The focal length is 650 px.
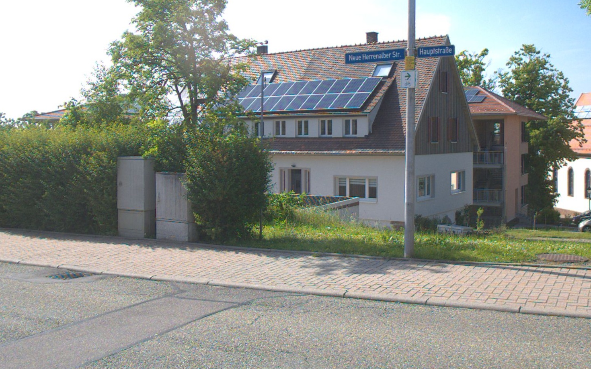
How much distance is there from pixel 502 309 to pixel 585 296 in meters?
1.01

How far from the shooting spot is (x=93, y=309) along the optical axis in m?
7.11

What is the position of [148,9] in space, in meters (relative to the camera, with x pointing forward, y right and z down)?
(12.13, -2.75, -3.13)

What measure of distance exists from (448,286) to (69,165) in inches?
341

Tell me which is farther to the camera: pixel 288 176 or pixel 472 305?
pixel 288 176

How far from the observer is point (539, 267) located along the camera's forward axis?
844cm

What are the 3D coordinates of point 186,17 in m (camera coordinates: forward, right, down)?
(12.13, -2.05, -2.99)

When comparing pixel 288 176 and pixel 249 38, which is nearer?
pixel 249 38

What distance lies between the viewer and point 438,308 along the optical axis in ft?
22.5

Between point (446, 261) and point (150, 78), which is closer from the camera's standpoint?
point (446, 261)

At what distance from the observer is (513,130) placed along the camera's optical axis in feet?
188

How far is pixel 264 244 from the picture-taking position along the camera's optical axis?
1103 cm

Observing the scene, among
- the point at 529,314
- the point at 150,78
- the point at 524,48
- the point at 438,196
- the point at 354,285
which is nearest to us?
the point at 529,314

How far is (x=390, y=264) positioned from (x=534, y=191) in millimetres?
73981

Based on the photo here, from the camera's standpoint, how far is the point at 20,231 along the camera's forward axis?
14375 millimetres

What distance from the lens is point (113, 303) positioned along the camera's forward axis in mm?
7323

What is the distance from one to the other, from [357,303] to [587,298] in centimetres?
246

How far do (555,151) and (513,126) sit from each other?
2031 cm

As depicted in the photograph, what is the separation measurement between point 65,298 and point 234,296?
6.34 ft

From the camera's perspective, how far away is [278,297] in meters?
7.67

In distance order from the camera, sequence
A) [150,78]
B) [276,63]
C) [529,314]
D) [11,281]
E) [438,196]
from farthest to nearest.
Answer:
[276,63] → [438,196] → [150,78] → [11,281] → [529,314]

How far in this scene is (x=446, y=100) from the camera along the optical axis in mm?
37946

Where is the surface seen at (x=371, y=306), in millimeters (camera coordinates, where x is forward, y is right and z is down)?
(7059, 824, 1257)
